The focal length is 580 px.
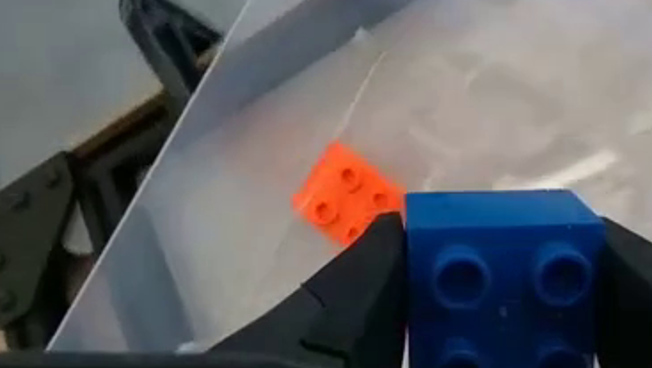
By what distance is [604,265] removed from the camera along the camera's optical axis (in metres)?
0.083

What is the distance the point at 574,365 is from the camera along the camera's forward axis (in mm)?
88

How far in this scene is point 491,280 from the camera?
8.6 centimetres

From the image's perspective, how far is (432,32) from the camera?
239 mm

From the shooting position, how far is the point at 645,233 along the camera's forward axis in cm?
19.5

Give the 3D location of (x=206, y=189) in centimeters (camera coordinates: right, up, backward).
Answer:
(-5.2, -0.2, -27.1)

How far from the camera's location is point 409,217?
0.093 m

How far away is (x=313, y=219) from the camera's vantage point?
221 mm

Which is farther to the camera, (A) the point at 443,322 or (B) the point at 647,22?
(B) the point at 647,22

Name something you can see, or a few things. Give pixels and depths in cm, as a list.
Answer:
- blue block [501,290]: 8.8 cm
- orange block [347,194]: 21.7 cm

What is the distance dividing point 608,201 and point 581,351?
0.132 metres

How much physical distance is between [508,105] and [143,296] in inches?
6.82

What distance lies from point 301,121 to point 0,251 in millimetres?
143

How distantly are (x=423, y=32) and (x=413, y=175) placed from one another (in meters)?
0.062

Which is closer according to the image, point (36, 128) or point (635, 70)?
point (635, 70)

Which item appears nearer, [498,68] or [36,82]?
[498,68]

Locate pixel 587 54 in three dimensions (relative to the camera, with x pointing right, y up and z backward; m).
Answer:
(0.103, 0.051, -0.212)

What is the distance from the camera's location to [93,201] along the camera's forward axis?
27.1 centimetres
